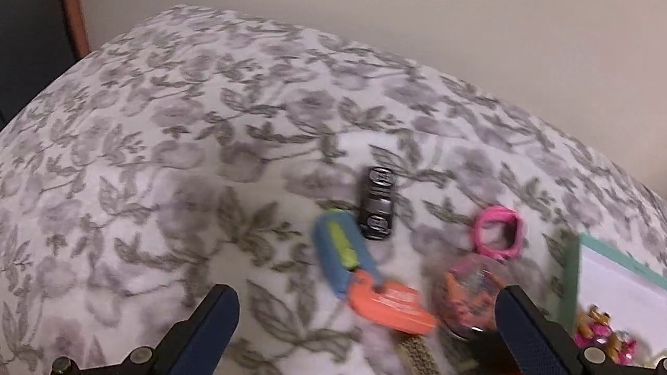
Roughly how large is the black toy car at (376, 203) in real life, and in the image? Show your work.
Actual size ≈ 6.7 cm
Opposite edges: (372, 239), (381, 167)
Size in pixels = sqrt((381 - 372)^2 + (239 - 167)^2) = 73 px
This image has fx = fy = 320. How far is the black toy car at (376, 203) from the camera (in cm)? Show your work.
Depth = focal length * actual size / size in pixels = 320 * 6.7 / 73 = 29.4 cm
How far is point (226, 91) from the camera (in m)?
0.377
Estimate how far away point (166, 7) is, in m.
0.606
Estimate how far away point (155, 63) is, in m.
0.405
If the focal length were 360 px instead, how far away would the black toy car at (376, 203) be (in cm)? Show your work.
Depth = focal length * actual size / size in pixels = 360 * 6.7 / 73 = 33.0 cm
